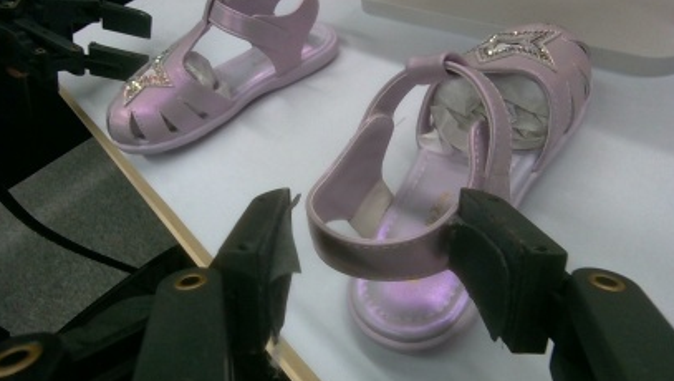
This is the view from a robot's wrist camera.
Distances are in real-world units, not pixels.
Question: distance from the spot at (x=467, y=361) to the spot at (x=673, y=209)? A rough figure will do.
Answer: 4 inches

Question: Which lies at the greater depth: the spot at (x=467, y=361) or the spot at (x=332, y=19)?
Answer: the spot at (x=332, y=19)

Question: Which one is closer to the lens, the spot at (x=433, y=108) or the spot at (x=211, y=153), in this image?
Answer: the spot at (x=433, y=108)

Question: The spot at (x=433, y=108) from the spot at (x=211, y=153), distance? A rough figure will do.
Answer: 6 inches

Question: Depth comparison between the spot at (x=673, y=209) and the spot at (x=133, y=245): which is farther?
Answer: the spot at (x=133, y=245)

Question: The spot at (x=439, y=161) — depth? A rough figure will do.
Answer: 7 inches

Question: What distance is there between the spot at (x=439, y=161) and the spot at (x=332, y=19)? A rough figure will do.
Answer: 8 inches

